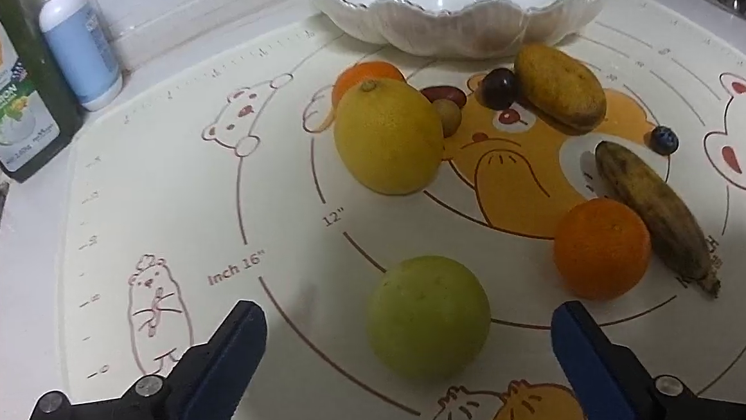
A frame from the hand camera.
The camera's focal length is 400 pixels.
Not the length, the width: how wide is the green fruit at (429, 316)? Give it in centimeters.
Approximately 4.5 cm
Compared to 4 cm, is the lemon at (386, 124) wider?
Yes
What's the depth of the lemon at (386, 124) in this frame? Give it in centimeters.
Approximately 17.4 cm
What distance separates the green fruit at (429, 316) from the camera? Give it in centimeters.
Approximately 13.2 cm
